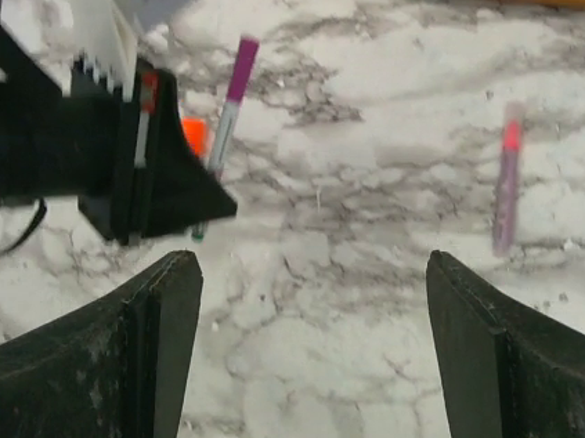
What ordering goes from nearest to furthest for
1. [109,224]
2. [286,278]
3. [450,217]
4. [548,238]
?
1. [109,224]
2. [548,238]
3. [450,217]
4. [286,278]

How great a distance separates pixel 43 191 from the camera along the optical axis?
275mm

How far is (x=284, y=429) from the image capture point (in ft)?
1.342

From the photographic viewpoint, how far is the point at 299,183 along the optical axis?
0.461m

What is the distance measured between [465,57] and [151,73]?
0.904 ft

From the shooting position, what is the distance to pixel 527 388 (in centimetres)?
7.1

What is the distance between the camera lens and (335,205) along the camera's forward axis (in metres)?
0.443

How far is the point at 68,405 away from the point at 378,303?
1.133 feet

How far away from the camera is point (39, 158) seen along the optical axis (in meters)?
0.264

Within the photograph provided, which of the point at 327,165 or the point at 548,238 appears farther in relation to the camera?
the point at 327,165

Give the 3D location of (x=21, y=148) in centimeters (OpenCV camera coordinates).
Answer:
(-12.5, -3.3, 25.8)

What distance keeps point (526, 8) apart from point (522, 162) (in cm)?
13.8

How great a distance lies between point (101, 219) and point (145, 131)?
5.5cm

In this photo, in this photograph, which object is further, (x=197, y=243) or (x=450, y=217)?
(x=197, y=243)

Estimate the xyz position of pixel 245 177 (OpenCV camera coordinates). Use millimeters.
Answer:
(-41, -37, 482)

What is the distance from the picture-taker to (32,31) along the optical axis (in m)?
0.646

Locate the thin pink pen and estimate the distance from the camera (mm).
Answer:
(505,191), 388 mm

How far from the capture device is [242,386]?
0.430 meters
